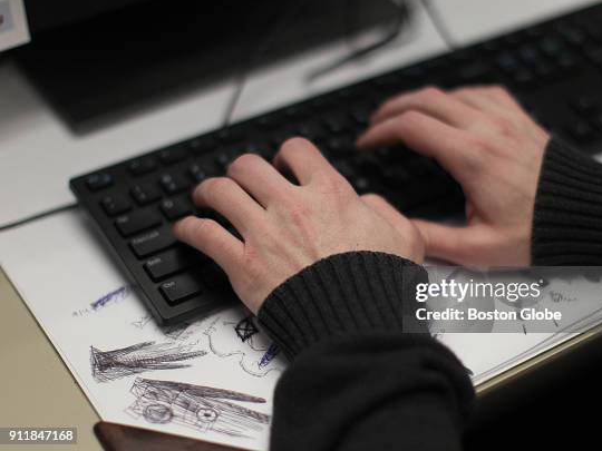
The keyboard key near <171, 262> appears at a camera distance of 62 centimeters.
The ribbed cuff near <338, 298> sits 59 centimeters from the camera.
